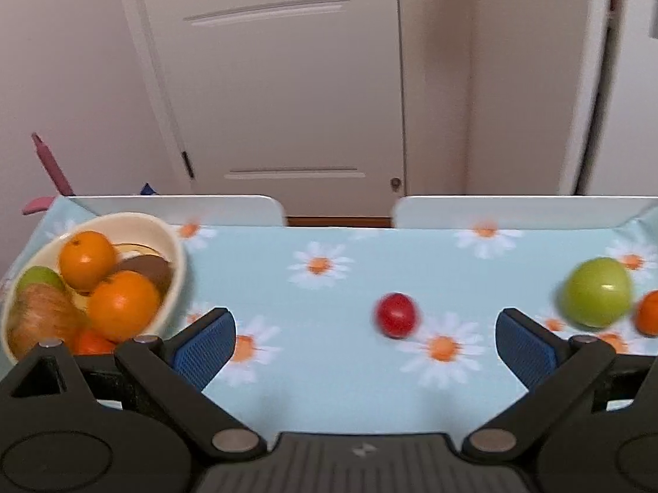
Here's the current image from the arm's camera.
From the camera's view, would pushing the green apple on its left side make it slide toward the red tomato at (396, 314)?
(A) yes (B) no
(B) no

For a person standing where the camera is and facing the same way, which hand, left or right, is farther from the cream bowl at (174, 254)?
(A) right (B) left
(A) right

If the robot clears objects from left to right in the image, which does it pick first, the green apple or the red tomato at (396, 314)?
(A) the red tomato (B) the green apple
(A) the red tomato

